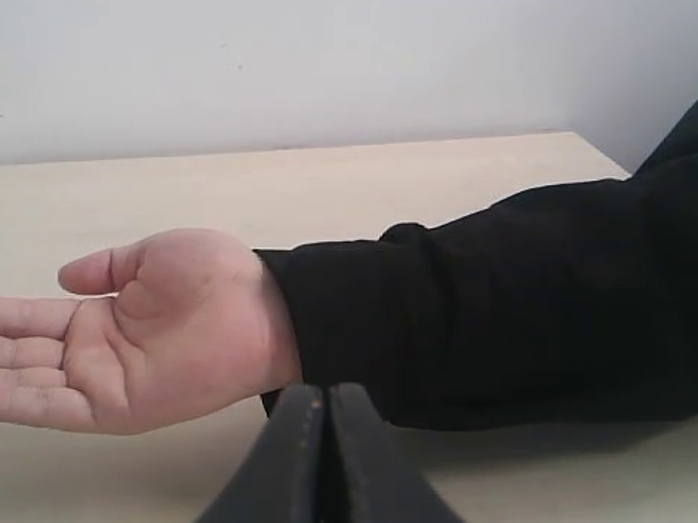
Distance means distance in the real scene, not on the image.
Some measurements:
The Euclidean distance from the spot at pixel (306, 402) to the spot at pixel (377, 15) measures 59.2 centimeters.
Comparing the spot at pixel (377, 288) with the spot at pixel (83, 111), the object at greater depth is the spot at pixel (83, 111).
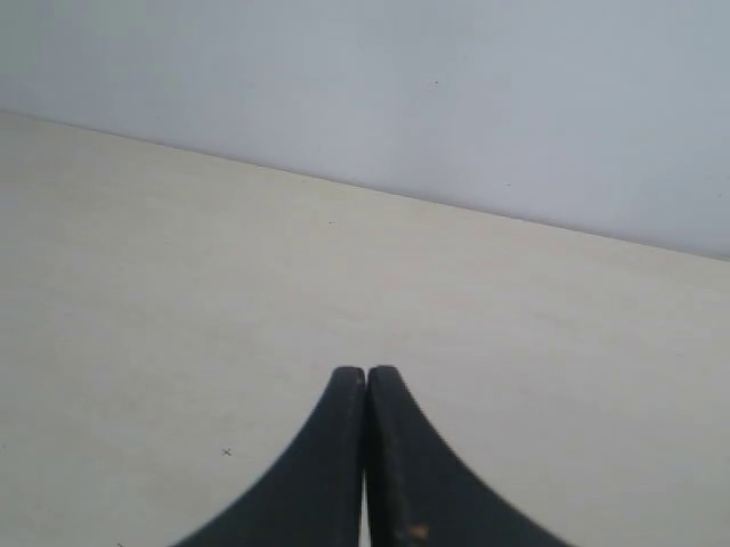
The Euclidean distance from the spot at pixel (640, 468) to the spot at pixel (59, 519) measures 49.5 centimeters.
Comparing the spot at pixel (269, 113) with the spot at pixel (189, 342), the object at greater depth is the spot at pixel (269, 113).
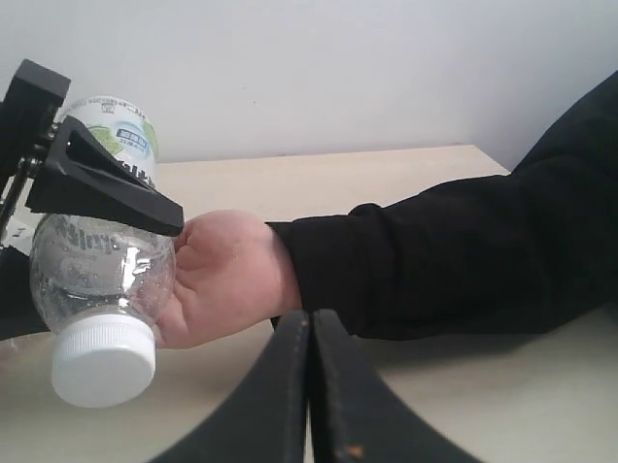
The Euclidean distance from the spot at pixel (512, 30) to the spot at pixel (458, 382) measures 51.5 centimeters.
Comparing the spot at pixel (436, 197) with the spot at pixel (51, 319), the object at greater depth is the spot at pixel (436, 197).
